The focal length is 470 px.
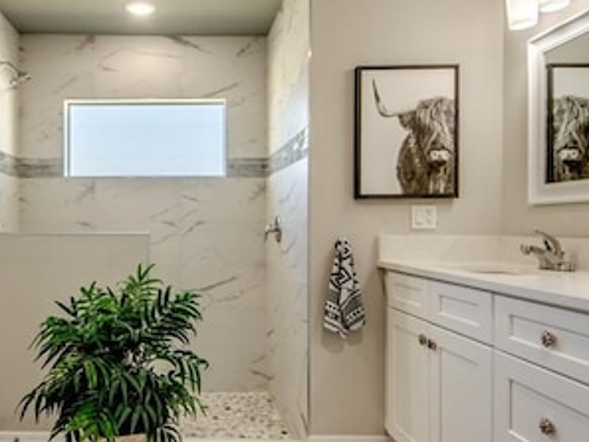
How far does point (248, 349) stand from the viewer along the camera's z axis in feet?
11.3

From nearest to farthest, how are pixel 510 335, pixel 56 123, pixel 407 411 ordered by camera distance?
1. pixel 510 335
2. pixel 407 411
3. pixel 56 123

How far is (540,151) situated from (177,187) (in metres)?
2.11

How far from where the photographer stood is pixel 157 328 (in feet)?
5.43

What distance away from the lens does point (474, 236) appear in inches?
103

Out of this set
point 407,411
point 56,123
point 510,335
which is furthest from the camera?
point 56,123

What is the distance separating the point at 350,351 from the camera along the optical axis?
8.12 ft

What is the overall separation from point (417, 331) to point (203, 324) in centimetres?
170

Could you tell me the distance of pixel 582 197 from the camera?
224cm

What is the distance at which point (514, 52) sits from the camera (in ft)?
8.52

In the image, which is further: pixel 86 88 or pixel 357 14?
pixel 86 88

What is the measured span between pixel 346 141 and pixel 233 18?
54.7 inches

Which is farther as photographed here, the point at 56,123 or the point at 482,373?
the point at 56,123

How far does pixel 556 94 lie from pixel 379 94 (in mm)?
692

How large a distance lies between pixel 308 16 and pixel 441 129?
2.80 ft

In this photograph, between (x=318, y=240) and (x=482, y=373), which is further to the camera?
(x=318, y=240)

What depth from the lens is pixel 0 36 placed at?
2.68 m

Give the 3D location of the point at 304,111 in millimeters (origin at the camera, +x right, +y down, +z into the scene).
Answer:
(6, -559, 2522)

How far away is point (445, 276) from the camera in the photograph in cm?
195

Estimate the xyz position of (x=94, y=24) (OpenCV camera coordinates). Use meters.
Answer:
(-1.40, -1.37, 3.03)

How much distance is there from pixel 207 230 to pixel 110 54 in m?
1.49

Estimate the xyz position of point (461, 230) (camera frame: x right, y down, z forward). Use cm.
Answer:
(74, 5, 261)

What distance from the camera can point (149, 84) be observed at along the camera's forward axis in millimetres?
3342
